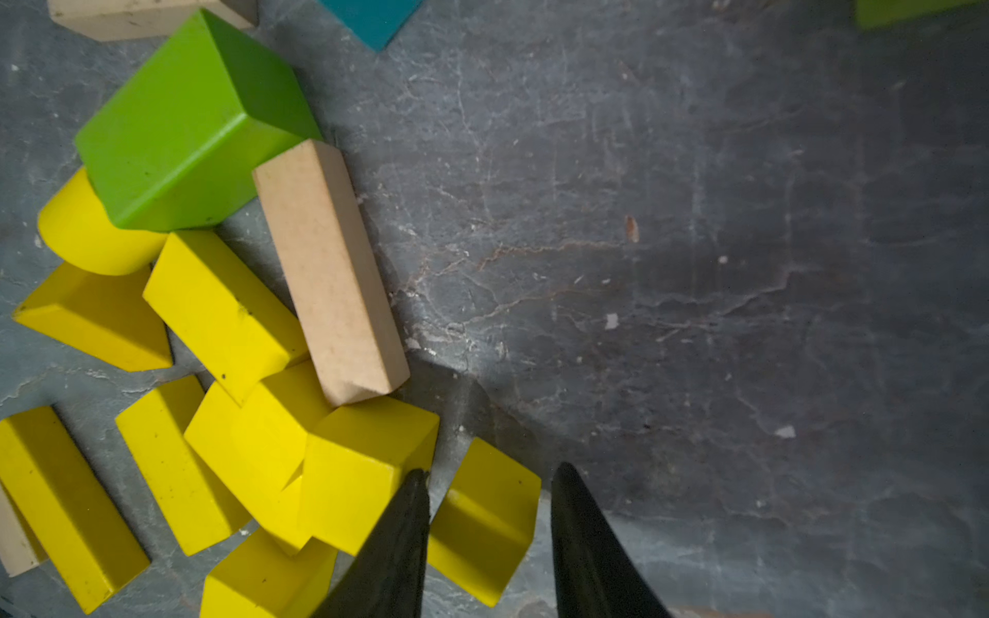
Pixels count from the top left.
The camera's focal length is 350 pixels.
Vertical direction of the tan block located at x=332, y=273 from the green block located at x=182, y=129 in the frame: down
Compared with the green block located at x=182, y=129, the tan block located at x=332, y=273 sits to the right in the photo.
